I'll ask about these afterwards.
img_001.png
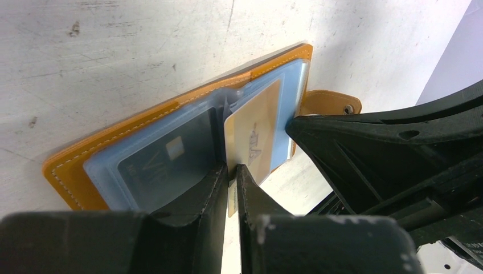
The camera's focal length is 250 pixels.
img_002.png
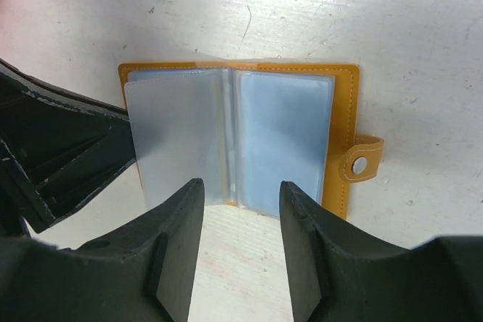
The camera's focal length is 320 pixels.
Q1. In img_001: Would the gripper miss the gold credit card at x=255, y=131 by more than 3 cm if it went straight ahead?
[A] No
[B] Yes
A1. A

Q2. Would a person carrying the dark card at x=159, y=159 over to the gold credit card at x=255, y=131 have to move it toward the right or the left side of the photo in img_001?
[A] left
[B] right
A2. B

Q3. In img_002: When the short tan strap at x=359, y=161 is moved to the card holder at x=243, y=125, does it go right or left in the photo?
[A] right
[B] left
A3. B

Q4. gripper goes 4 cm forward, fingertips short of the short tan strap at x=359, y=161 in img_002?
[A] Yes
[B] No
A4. B

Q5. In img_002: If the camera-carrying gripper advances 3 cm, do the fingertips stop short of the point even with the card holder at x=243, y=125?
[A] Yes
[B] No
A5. A

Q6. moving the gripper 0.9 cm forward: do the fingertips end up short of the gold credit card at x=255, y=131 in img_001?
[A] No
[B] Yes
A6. B

